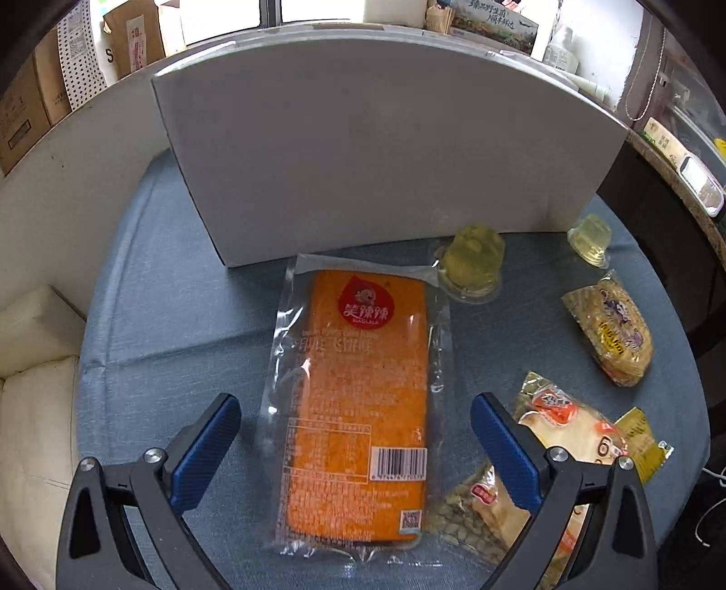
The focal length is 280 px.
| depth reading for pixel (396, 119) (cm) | 9.8 |
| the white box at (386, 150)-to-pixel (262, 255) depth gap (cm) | 4.4 |
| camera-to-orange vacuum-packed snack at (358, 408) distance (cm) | 10.8 |
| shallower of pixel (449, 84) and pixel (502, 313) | pixel (449, 84) |
